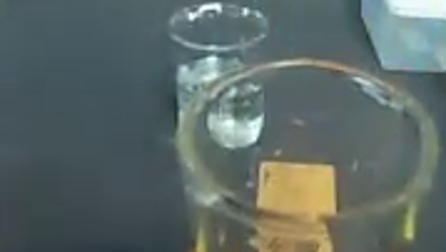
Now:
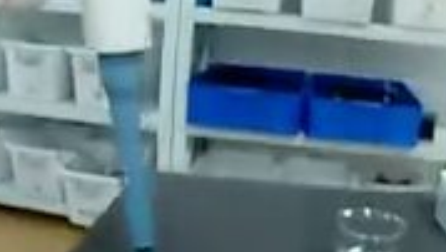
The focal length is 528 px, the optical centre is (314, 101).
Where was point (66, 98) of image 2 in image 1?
out of view
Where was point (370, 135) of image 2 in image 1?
out of view
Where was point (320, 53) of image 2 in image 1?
out of view
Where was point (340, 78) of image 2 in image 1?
out of view
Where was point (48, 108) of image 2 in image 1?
out of view
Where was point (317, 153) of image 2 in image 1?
out of view
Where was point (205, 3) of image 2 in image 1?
out of view
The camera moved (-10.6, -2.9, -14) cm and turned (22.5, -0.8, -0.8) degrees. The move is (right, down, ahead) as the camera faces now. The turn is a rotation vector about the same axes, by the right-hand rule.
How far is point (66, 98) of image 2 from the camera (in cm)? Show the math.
Match in image 1: out of view, so can't triangulate
Estimated depth ≈ 199.1 cm
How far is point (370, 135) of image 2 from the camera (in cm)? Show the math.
Match in image 1: out of view, so can't triangulate
Estimated depth ≈ 185.5 cm
